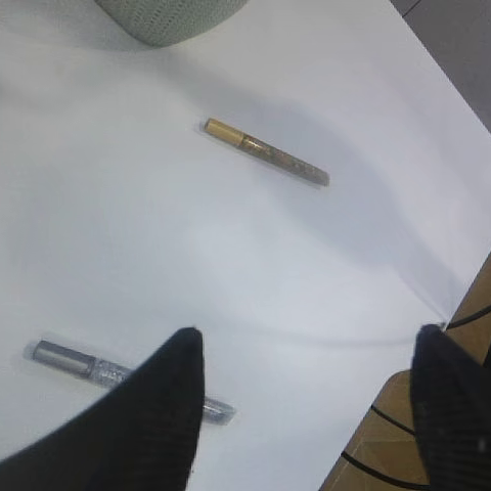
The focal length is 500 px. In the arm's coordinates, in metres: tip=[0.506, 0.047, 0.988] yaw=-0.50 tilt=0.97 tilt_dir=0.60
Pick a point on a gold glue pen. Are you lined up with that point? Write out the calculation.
Gold glue pen: pixel (266, 152)
Spot straight below the gripper: (86, 427)
Error right in the image: about 0.106 m
Error up in the image: about 0.230 m
Image right, in the arm's axes = (cos(yaw), sin(yaw)) = (cos(-0.50), sin(-0.50)) = (0.878, -0.479)
Image up, in the arm's axes = (-sin(yaw), cos(yaw)) = (0.479, 0.878)
Move = error right * image right + error up * image up = 0.106 * (0.878, -0.479) + 0.230 * (0.479, 0.878) = (0.203, 0.151) m
Target = tip + move = (0.506, 0.047) + (0.203, 0.151) = (0.709, 0.198) m
Length of the move = sqrt(0.203^2 + 0.151^2) = 0.253 m
Lined up (within 0.02 m)? 0.253 >= 0.02, so no
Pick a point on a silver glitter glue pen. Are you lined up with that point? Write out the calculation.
Silver glitter glue pen: pixel (86, 364)
Spot straight below the gripper: (86, 427)
Error right in the image: about -0.008 m
Error up in the image: about 0.033 m
Image right, in the arm's axes = (cos(yaw), sin(yaw)) = (cos(-0.50), sin(-0.50)) = (0.878, -0.479)
Image up, in the arm's axes = (-sin(yaw), cos(yaw)) = (0.479, 0.878)
Move = error right * image right + error up * image up = -0.008 * (0.878, -0.479) + 0.033 * (0.479, 0.878) = (0.009, 0.033) m
Target = tip + move = (0.506, 0.047) + (0.009, 0.033) = (0.515, 0.080) m
Length of the move = sqrt(0.009^2 + 0.033^2) = 0.034 m
Lined up (within 0.02 m)? 0.034 >= 0.02, so no
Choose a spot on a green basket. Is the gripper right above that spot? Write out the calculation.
Green basket: pixel (168, 15)
Spot straight below the gripper: (86, 427)
Error right in the image: about -0.004 m
Error up in the image: about 0.293 m
Image right, in the arm's axes = (cos(yaw), sin(yaw)) = (cos(-0.50), sin(-0.50)) = (0.878, -0.479)
Image up, in the arm's axes = (-sin(yaw), cos(yaw)) = (0.479, 0.878)
Move = error right * image right + error up * image up = -0.004 * (0.878, -0.479) + 0.293 * (0.479, 0.878) = (0.137, 0.259) m
Target = tip + move = (0.506, 0.047) + (0.137, 0.259) = (0.643, 0.306) m
Length of the move = sqrt(0.137^2 + 0.259^2) = 0.293 m
Lined up (within 0.02 m)? 0.293 >= 0.02, so no
